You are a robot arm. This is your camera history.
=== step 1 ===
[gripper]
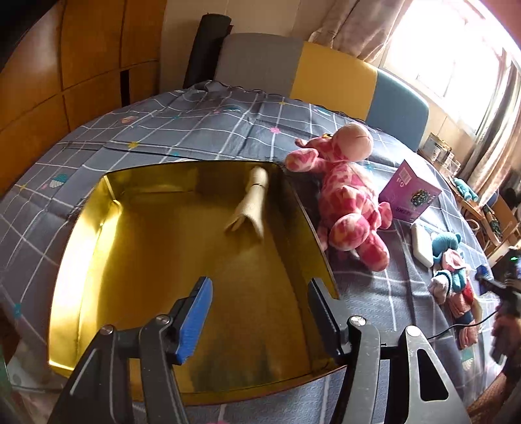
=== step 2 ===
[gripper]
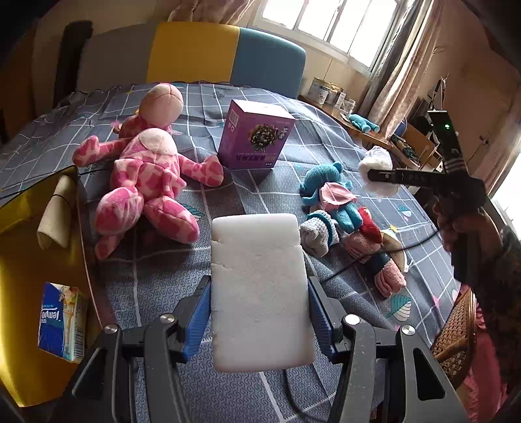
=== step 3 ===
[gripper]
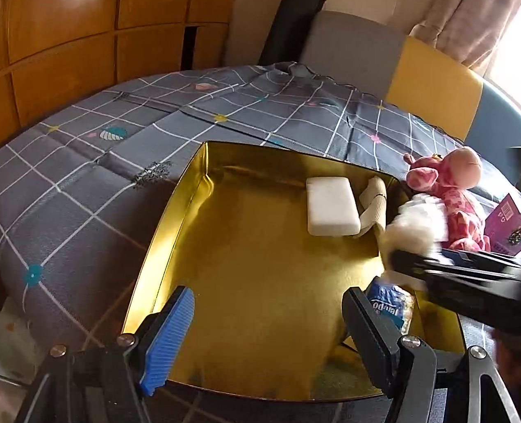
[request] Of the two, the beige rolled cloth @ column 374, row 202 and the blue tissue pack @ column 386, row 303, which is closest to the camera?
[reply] the blue tissue pack
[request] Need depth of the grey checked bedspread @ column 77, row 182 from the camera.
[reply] 11.2 inches
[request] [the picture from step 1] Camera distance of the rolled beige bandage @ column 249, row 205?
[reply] 9.2 inches
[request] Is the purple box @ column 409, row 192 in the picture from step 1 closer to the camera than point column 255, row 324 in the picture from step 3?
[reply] nope
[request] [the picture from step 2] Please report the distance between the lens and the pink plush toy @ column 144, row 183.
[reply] 7.2 inches
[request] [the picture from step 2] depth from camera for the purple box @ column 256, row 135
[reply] 12.0 inches
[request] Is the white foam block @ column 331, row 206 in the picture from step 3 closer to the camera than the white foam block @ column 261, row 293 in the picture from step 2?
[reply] nope
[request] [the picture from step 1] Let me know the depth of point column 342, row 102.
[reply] 30.6 inches
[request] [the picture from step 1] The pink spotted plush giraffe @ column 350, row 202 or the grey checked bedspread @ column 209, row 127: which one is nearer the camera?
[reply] the pink spotted plush giraffe
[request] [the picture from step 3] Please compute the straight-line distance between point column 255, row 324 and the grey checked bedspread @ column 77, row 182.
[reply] 11.8 inches
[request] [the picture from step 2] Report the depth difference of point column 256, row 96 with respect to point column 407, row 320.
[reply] 15.4 inches
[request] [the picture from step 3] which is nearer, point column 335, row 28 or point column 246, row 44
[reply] point column 335, row 28
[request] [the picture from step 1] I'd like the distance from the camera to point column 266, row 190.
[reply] 10.9 inches
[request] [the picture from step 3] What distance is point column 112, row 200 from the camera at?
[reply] 10.8 inches
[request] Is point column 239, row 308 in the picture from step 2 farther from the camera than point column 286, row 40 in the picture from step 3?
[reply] nope
